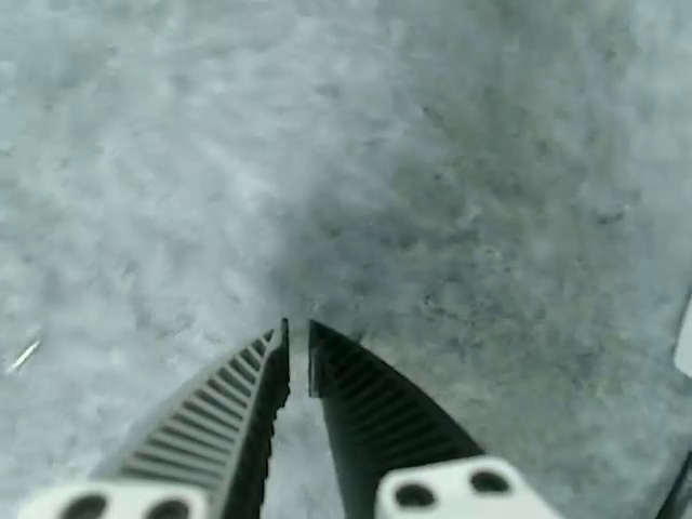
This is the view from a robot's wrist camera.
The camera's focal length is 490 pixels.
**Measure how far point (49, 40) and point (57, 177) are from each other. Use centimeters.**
3.2 centimeters.

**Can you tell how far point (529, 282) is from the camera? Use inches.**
5.2 inches.

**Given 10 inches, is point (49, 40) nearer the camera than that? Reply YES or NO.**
YES.

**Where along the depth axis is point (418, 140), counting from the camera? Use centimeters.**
12.4 centimeters.

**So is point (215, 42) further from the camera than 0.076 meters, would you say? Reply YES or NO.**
YES.

